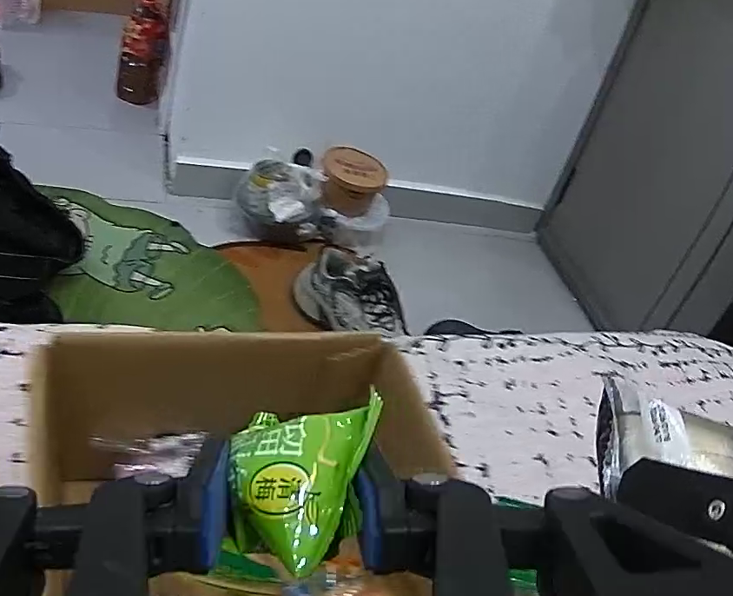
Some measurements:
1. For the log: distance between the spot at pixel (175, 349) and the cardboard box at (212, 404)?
3.6 centimeters
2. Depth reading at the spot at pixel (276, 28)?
116.4 centimeters
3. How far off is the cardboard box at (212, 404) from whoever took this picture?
27.2 centimeters
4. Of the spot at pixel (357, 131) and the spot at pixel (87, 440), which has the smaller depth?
the spot at pixel (87, 440)
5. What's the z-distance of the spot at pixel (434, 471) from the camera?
24.9 centimeters
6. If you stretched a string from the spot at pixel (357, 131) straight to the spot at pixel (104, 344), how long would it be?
117.9 centimeters
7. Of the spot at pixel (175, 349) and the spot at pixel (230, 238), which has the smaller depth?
the spot at pixel (175, 349)
